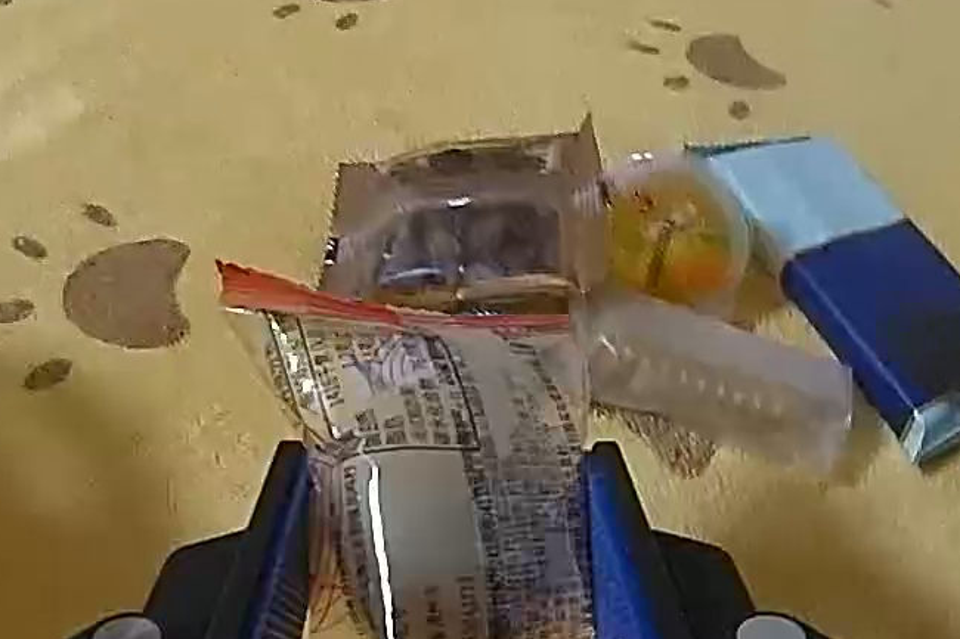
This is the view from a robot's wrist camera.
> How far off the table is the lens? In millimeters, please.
It's 177 millimetres up.
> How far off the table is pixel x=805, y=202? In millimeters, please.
It's 17 millimetres up.
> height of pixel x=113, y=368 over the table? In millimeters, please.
It's 0 millimetres up.
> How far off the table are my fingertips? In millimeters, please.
The tips are 64 millimetres up.
